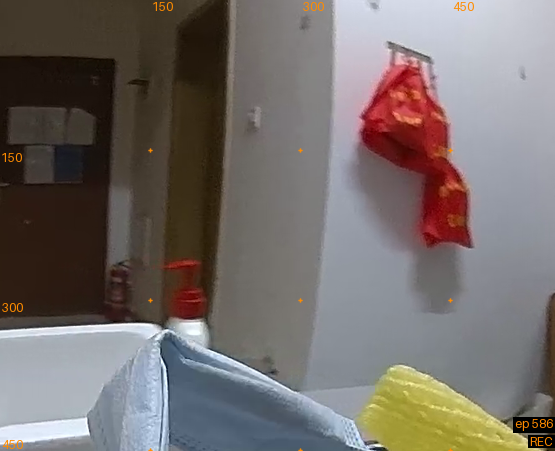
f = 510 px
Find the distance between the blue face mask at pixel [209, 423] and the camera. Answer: 0.13 m.
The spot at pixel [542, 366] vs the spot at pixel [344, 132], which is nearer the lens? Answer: The spot at pixel [344, 132].
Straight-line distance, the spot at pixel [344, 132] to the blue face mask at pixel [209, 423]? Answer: 1.52 m.
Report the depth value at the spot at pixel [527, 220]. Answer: 2.07 m.
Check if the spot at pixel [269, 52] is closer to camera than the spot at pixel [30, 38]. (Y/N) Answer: Y.
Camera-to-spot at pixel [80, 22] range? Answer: 3.66 m.
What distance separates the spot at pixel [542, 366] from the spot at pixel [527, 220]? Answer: 0.75 m.
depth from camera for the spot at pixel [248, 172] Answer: 2.09 m.
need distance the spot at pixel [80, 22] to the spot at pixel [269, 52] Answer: 2.43 m.
